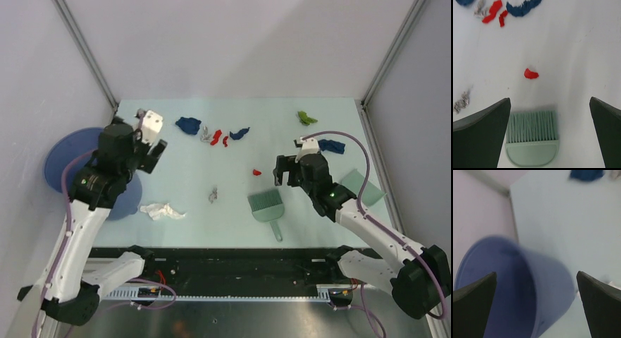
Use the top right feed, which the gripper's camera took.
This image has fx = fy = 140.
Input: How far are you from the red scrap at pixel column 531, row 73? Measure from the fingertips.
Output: 189 mm
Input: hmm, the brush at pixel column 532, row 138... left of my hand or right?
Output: left
